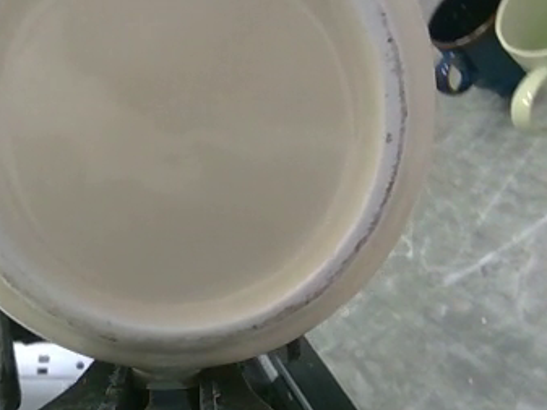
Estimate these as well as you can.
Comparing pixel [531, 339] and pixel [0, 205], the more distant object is pixel [531, 339].
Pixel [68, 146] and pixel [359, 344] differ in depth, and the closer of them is pixel [68, 146].
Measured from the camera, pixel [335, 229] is 4.0 in away.
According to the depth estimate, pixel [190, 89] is 3.7 in from the camera.
